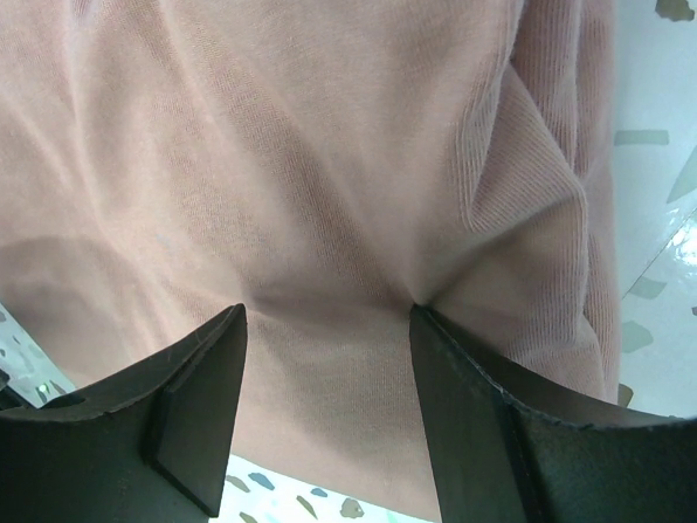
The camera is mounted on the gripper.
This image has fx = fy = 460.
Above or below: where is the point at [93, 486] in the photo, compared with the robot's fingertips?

below

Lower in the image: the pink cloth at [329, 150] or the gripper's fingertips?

the gripper's fingertips

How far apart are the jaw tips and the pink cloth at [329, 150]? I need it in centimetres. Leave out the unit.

5.5

